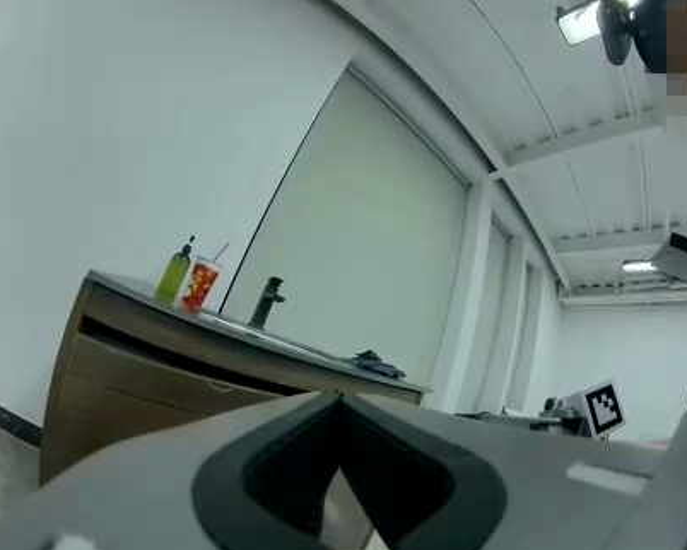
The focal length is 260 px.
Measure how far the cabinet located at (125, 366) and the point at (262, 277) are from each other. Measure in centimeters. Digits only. 87.3
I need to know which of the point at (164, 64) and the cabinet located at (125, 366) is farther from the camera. point at (164, 64)
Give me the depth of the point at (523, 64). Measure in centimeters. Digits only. 136.9
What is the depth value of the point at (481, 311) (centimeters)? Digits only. 242.4
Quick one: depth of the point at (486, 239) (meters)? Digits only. 2.187
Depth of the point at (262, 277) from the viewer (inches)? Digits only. 46.1
